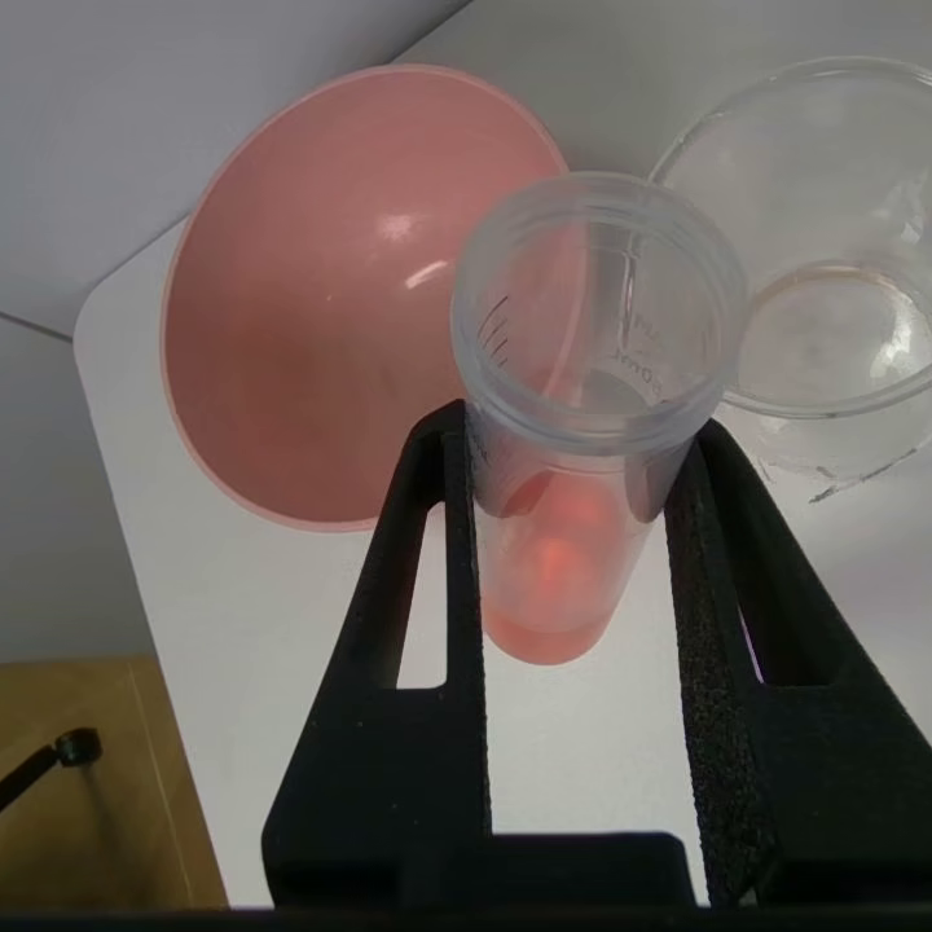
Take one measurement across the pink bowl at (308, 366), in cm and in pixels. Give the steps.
Physical size ≈ 14.8 cm
Edge pixels: (237, 500), (436, 67)
Apparent size = sqrt((436 - 237)^2 + (500 - 67)^2) = 477 px
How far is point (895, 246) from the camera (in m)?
0.25
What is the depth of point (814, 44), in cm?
29.0
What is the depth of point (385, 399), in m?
0.32
